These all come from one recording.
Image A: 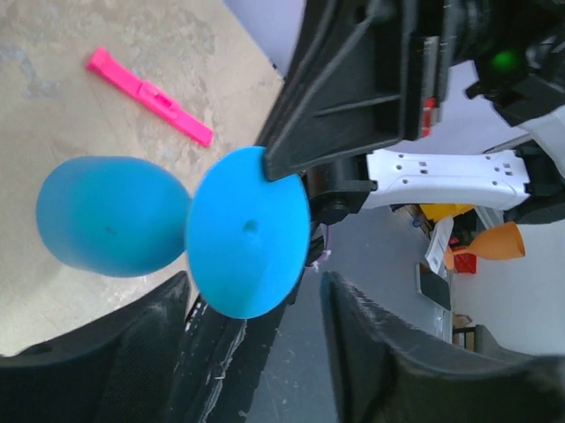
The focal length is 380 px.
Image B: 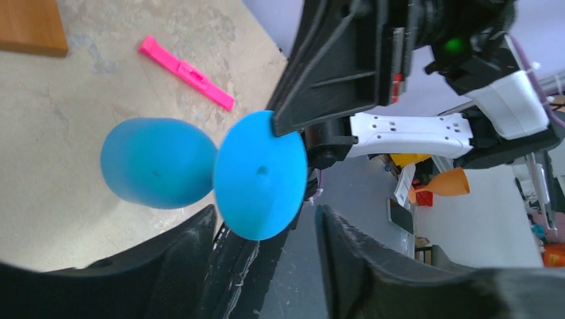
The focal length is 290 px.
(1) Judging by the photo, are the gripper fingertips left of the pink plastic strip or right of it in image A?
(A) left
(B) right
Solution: (B) right
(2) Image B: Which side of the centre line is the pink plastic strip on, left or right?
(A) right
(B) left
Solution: (B) left
